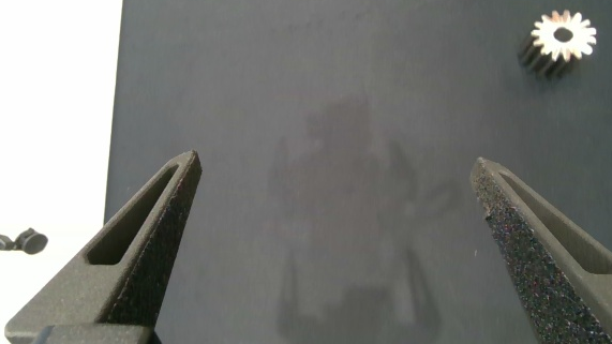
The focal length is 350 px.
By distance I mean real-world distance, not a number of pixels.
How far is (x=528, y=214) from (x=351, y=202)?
231mm

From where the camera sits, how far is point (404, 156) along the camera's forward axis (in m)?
0.329

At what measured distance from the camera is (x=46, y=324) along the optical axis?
64 mm

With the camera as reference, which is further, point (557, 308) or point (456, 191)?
point (456, 191)

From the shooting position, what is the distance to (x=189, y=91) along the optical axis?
1.265 feet

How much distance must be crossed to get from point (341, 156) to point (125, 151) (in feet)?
0.760

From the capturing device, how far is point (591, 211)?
29.1 centimetres

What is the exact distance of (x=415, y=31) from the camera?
0.367 metres

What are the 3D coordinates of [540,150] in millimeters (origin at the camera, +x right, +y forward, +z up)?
(213, 312, 19)

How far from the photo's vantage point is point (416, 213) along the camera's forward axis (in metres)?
0.312

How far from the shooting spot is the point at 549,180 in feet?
0.996

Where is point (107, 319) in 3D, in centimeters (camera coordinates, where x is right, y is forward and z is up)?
(-3.8, 6.6, -2.8)

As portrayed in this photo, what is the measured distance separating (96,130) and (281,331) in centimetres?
29.8

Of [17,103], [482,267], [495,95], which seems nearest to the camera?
[482,267]

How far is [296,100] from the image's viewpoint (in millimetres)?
363

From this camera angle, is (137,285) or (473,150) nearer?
(137,285)

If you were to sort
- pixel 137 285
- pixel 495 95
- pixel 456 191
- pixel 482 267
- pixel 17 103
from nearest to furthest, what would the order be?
1. pixel 137 285
2. pixel 482 267
3. pixel 456 191
4. pixel 495 95
5. pixel 17 103

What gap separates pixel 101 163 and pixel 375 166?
293 mm

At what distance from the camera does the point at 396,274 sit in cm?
29.9

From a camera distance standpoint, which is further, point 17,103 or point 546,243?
point 17,103

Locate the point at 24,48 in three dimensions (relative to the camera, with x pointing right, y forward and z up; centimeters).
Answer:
(-36.1, 44.5, 15.8)

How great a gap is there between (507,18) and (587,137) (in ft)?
0.468

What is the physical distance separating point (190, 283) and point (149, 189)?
10.00 inches
